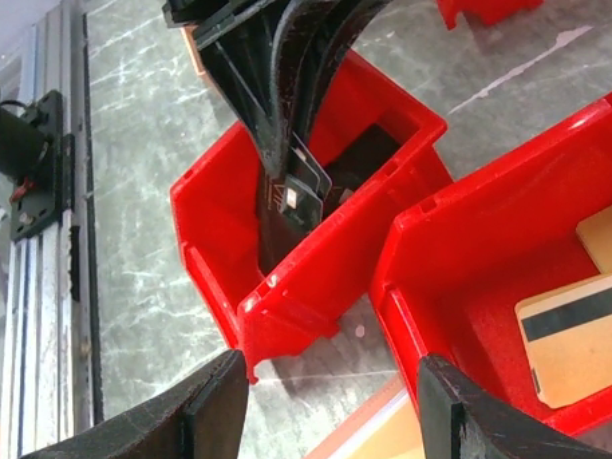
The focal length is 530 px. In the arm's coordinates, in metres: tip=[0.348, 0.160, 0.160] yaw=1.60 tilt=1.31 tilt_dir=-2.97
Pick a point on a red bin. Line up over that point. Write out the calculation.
Red bin: pixel (492, 242)
Spot straight below the gripper: (477, 432)
Error right in the picture ≈ 0.024 m
Error up in the picture ≈ 0.090 m
Picture right, in the arm's axes = (cos(yaw), sin(yaw)) = (cos(1.60), sin(1.60)) = (-0.029, 1.000)
Picture up, in the arm's axes = (-sin(yaw), cos(yaw)) = (-1.000, -0.029)
Move = error right × picture right + error up × picture up = 0.024 × (-0.029, 1.000) + 0.090 × (-1.000, -0.029) = (-0.091, 0.021) m
New position = tip + move = (0.348, 0.160) + (-0.091, 0.021) = (0.257, 0.181) m
Distance to move = √((-0.091)² + 0.021²) = 0.093 m
Already lined up (within 0.02 m)? 0.093 ≥ 0.02, so no
